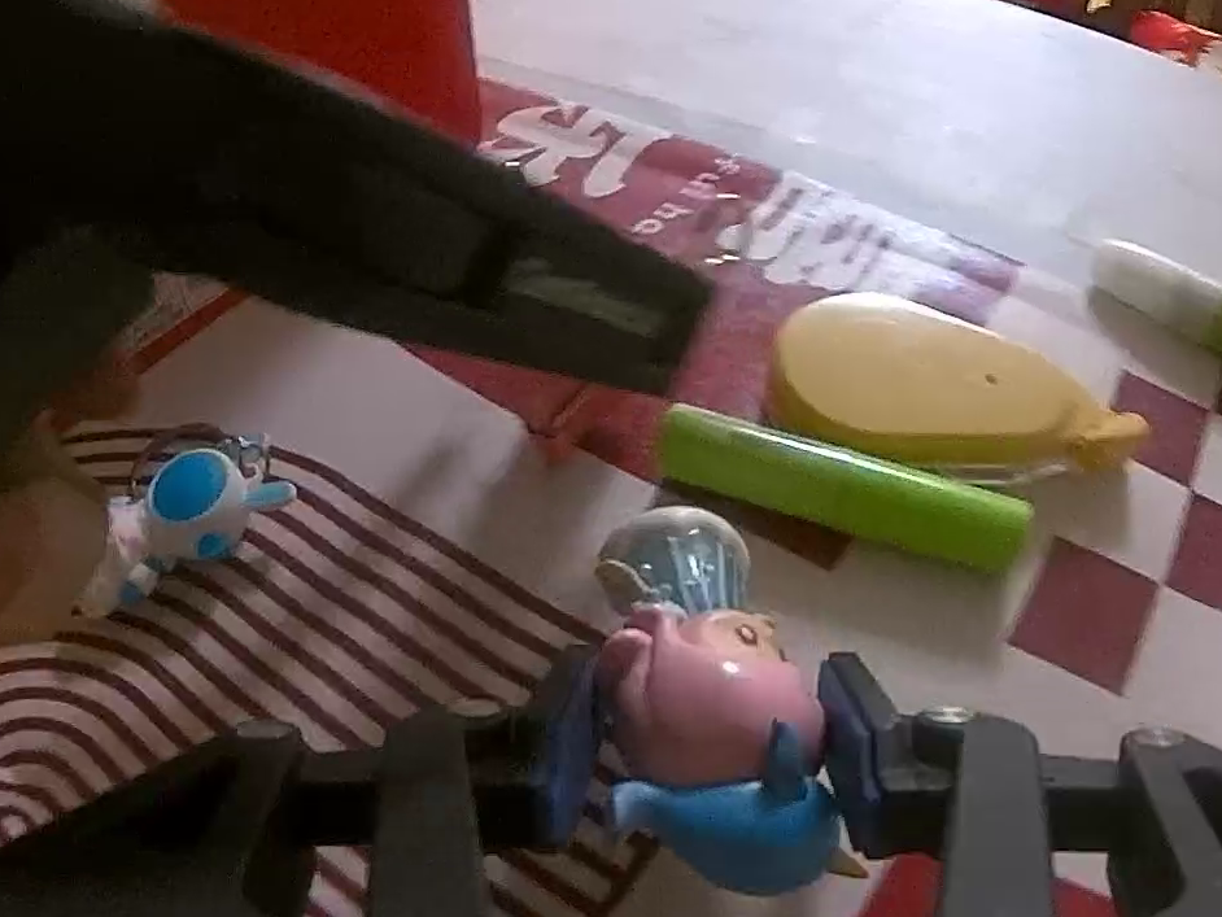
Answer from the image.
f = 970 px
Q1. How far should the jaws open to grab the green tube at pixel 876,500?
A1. 1.6 centimetres.

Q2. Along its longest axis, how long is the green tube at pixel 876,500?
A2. 8.0 centimetres.

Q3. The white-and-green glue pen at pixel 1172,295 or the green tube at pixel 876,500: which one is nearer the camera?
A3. The green tube.

